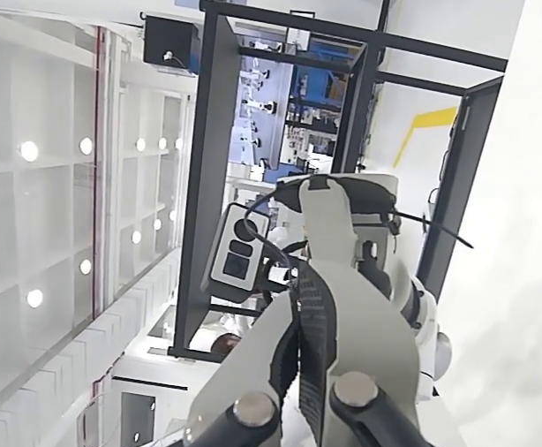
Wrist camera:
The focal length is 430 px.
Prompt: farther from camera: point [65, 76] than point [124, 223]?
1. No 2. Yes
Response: 1.

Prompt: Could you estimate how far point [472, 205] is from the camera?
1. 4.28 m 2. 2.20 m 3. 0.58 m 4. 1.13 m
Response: 3.

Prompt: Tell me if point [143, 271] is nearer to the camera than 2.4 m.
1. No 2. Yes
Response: 1.

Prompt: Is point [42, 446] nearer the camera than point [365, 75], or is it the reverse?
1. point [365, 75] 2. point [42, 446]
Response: 1.

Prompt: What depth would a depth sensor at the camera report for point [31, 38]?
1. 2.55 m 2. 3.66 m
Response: 2.

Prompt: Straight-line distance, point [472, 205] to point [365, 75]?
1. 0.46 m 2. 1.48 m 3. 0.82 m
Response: 1.

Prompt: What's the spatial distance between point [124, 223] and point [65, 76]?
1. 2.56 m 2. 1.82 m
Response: 2.

